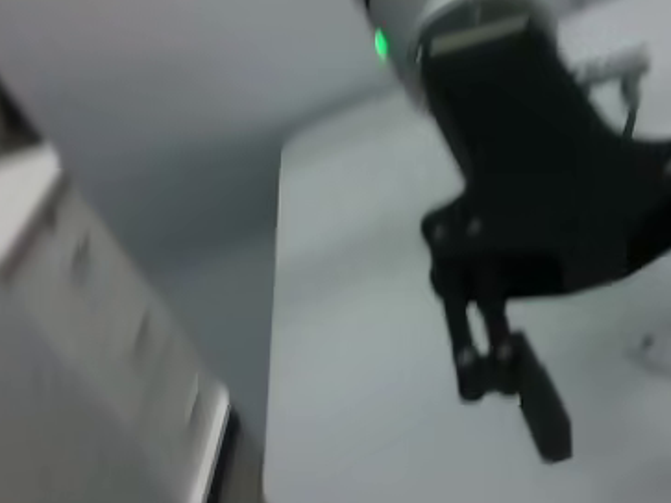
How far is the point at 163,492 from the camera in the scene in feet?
5.449

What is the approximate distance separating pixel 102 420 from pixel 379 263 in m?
1.063

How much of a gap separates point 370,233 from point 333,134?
6.61 inches

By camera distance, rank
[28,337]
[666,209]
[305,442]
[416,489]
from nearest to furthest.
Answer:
[666,209]
[416,489]
[305,442]
[28,337]

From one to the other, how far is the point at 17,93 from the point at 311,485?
18.13 inches

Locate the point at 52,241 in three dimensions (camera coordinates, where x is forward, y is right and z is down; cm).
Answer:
(163.3, -39.5, -1.4)

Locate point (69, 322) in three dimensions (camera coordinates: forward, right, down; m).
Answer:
(1.578, -0.360, 0.097)

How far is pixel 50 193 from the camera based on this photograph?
5.475 ft

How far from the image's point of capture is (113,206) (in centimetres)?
87.5

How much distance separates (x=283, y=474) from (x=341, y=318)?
0.111 meters

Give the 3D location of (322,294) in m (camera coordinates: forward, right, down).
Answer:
(0.612, -0.007, 0.024)

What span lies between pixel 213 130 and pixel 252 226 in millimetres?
85

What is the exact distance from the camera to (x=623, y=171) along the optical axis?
1.084 feet

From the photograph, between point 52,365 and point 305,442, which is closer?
point 305,442

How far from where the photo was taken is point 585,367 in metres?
0.464

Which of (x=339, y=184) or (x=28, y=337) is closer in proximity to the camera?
(x=339, y=184)

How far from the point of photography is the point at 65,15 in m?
0.798

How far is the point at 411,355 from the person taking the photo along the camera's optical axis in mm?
526

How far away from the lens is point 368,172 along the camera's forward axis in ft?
2.347

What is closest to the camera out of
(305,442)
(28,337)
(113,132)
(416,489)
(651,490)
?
(651,490)

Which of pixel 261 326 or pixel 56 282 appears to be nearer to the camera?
pixel 261 326

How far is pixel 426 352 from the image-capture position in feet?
1.718

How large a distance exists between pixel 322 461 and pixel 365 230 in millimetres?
194
